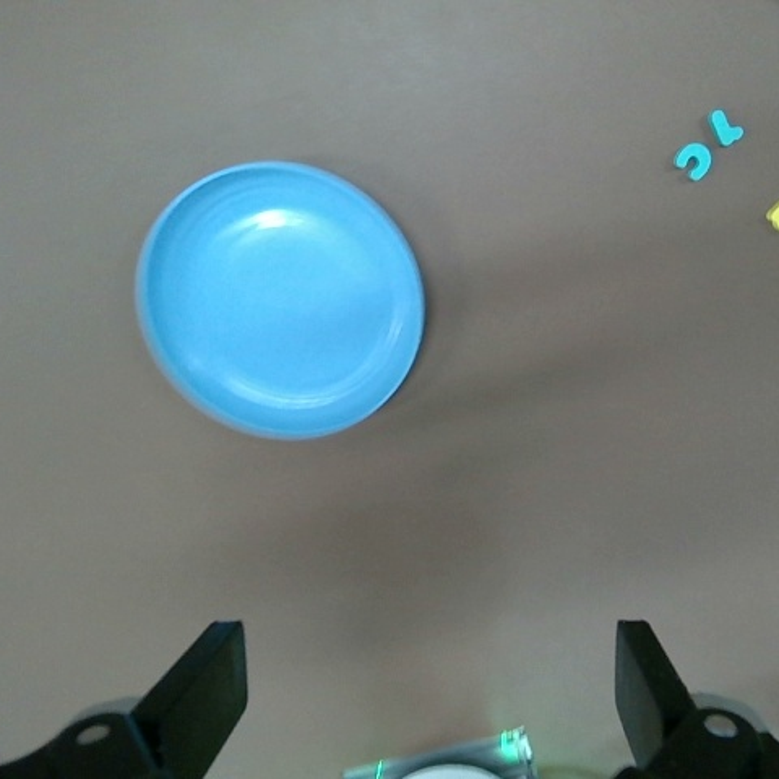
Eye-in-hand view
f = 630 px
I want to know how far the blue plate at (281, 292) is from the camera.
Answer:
18.0 in
